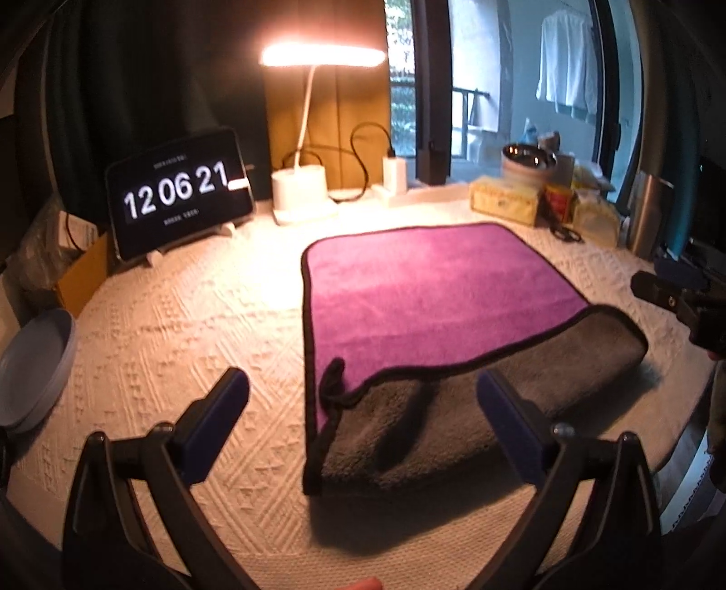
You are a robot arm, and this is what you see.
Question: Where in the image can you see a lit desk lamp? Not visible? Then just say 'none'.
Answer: x=308, y=190

